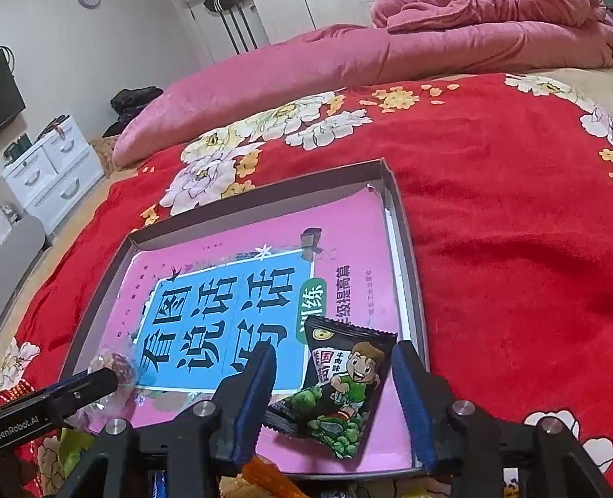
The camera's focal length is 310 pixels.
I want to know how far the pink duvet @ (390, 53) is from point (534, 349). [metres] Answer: They're about 0.565 m apart.
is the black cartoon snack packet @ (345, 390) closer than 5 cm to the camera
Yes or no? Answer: no
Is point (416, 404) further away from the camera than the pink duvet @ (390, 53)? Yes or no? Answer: no
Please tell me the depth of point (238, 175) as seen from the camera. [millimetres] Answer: I'd estimate 373 mm.
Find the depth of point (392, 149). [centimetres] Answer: Somewhere near 28.6 cm.
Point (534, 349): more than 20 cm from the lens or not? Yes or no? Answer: no
